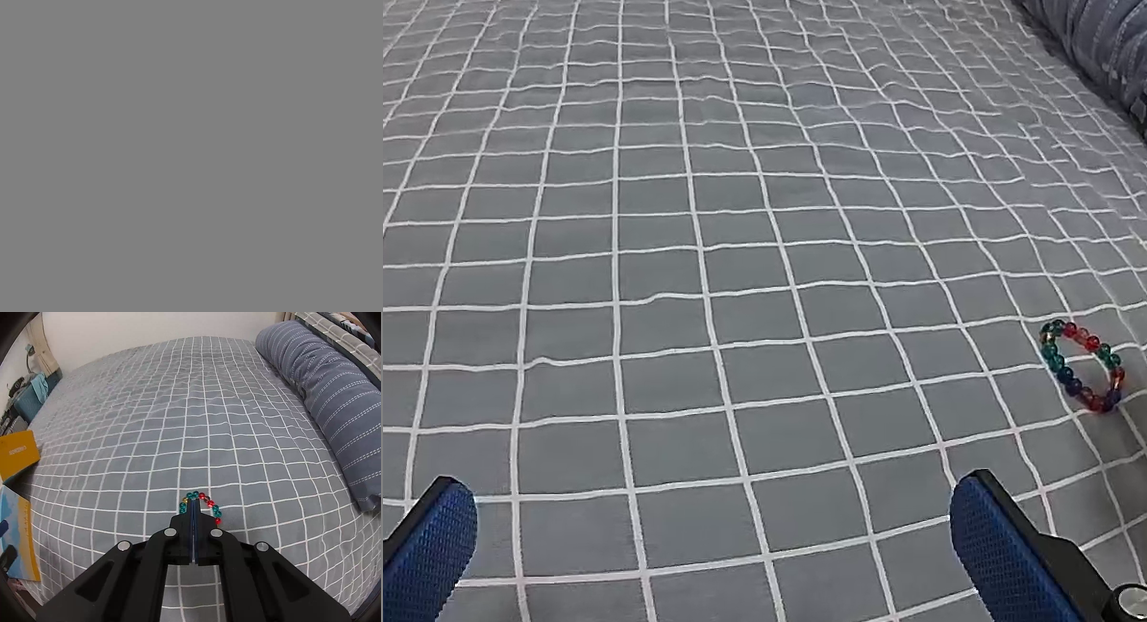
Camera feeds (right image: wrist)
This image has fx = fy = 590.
Tell me the distance from the viewpoint to the spot at pixel x=1018, y=144.
A: 51 centimetres
B: 95 centimetres
A
Need depth of the spot at pixel x=470, y=205 from the camera.
A: 70 centimetres
B: 147 centimetres
C: 34 centimetres
C
Compute the norm of the vector from the spot at pixel x=441, y=293 to the spot at pixel x=1014, y=592.
A: 21 centimetres
B: 30 centimetres
B
Does the spot at pixel x=577, y=368 appear closer to the camera than the spot at pixel x=945, y=249 in this picture?
A: No
B: Yes
B
camera to the spot at pixel x=725, y=281 distance pls
A: 33 centimetres
B: 17 centimetres
C: 63 centimetres
D: 9 centimetres
A
Give me the depth of the spot at pixel x=441, y=293.
A: 9 centimetres
B: 5 centimetres
C: 16 centimetres
D: 28 centimetres
D
From the camera, how far is the spot at pixel x=1014, y=592?
A: 15 centimetres
B: 5 centimetres
C: 3 centimetres
D: 8 centimetres
D
